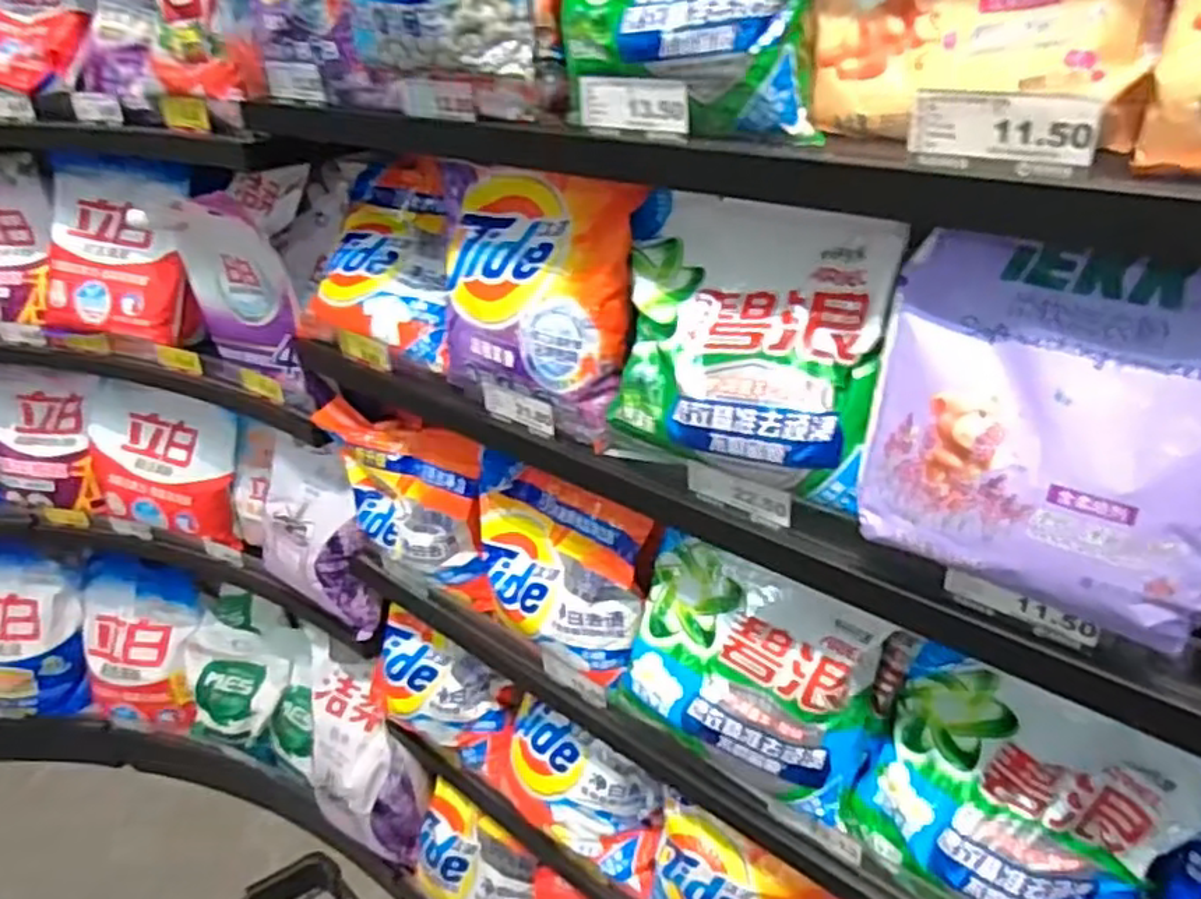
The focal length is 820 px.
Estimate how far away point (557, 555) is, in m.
0.858
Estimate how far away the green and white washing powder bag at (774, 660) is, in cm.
74.6
